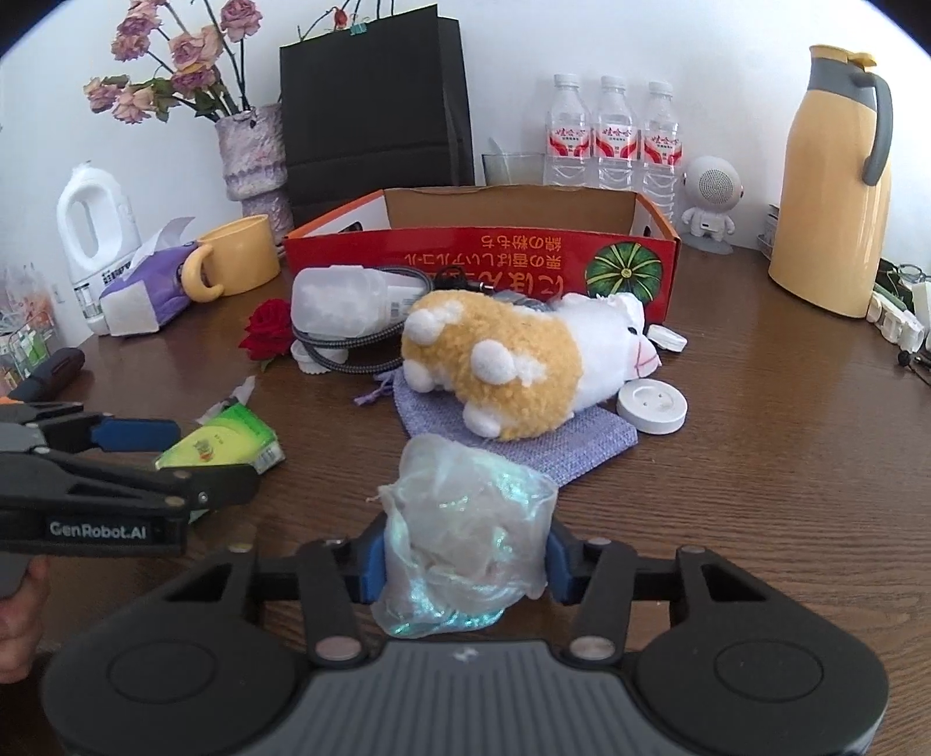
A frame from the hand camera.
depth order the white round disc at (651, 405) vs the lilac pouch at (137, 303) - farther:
the lilac pouch
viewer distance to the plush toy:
182 mm
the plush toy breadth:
61 mm
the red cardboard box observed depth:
298 mm
